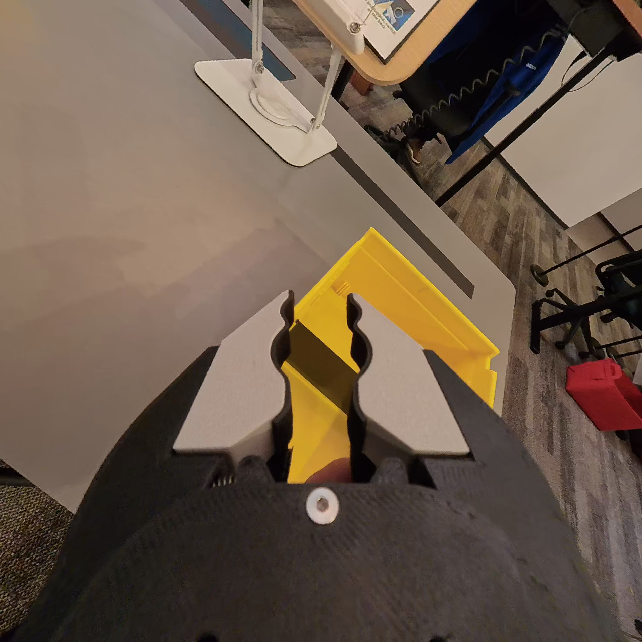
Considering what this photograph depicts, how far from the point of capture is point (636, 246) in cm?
420.6

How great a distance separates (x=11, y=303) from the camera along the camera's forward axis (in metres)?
0.211

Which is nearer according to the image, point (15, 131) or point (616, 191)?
point (15, 131)

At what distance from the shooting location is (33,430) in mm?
190

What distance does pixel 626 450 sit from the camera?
2.101m

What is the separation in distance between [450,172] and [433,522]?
130.94 inches

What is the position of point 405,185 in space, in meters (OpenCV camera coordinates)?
(0.191, -0.305, 0.607)

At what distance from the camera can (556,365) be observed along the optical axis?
83.50 inches

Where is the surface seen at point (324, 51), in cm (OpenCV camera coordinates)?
(3.1, -240.4, 240.1)

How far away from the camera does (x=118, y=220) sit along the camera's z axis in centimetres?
27.6

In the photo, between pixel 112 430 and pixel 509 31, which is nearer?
pixel 112 430

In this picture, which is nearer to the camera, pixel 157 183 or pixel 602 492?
pixel 157 183

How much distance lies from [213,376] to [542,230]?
449.8 centimetres

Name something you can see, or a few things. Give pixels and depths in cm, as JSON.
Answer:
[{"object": "yellow bin", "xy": [410, 299], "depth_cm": 33.1}, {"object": "red box", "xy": [604, 392], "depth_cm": 186.0}, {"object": "grey table", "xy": [138, 208], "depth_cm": 29.2}]

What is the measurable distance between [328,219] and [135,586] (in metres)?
0.445

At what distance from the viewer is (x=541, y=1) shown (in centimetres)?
121.7

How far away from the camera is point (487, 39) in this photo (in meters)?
1.496

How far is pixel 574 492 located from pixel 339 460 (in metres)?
2.293
